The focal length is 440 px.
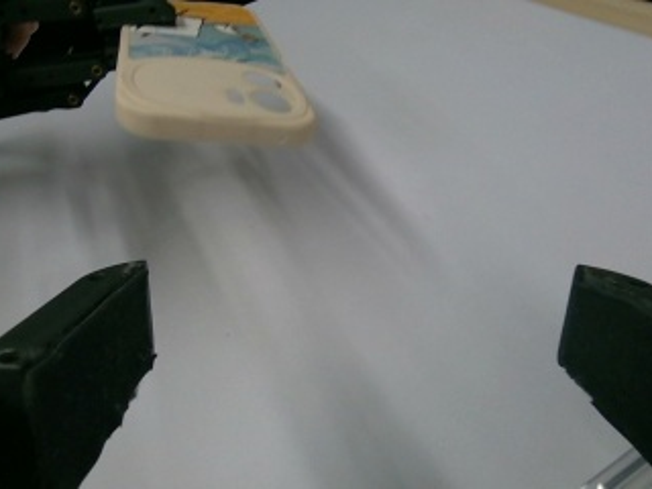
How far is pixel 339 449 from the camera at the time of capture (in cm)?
17.7

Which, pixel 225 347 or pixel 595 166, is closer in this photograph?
pixel 225 347

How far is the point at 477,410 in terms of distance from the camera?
17.8cm

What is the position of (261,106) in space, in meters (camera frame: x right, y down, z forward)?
(-0.027, -0.057, 0.182)

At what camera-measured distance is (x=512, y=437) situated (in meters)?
0.170

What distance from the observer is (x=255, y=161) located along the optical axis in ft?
1.010

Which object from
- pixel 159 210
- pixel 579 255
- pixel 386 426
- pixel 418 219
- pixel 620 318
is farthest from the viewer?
pixel 159 210

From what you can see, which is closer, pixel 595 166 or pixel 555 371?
pixel 555 371

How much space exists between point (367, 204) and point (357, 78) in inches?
5.69

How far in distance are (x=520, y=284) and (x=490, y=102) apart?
150 millimetres

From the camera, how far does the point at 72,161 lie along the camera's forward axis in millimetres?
354

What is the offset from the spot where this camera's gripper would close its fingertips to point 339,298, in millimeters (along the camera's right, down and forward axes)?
(1, 21, 110)

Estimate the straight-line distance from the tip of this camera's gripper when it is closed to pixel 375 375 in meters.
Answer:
0.098

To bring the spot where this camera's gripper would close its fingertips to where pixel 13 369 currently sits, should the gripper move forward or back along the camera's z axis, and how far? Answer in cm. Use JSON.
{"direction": "back", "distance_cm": 5.9}

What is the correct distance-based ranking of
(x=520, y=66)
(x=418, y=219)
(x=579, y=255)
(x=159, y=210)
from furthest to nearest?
(x=520, y=66), (x=159, y=210), (x=418, y=219), (x=579, y=255)

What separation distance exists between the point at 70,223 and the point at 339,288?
203 millimetres

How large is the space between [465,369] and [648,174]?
6.08 inches

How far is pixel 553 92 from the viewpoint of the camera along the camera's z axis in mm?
300

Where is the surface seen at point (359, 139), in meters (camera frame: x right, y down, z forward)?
(0.023, -0.072, 0.303)

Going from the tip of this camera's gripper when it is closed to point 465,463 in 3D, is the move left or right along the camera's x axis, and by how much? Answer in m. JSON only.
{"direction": "right", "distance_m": 0.047}

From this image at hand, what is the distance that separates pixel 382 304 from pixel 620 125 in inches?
7.37

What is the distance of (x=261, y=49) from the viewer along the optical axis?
0.228 metres

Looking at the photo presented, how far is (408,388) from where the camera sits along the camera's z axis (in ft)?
0.618

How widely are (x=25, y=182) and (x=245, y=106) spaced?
0.270 metres

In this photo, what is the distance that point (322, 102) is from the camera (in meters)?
0.342

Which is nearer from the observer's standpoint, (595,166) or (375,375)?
(375,375)

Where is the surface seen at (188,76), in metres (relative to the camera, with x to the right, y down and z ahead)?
(-0.059, -0.072, 0.187)
